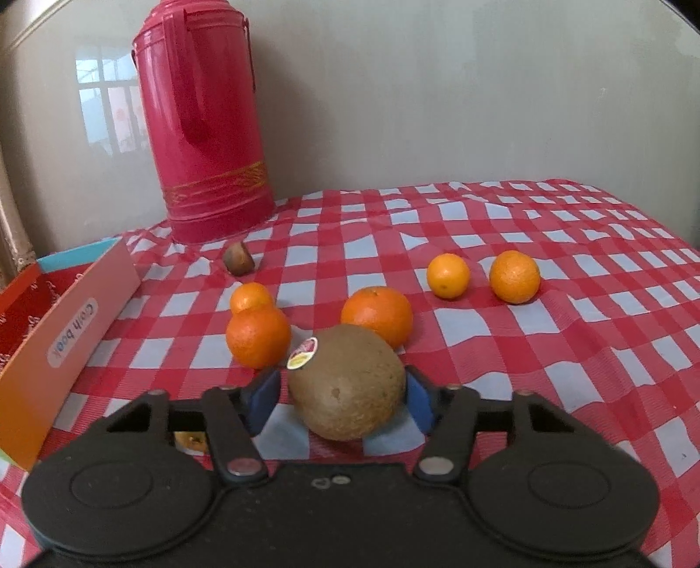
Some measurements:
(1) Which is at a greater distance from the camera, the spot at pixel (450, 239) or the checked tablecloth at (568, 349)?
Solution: spot at pixel (450, 239)
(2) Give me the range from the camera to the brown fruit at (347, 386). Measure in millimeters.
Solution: 130
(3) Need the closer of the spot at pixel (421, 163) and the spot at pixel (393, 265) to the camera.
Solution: spot at pixel (393, 265)
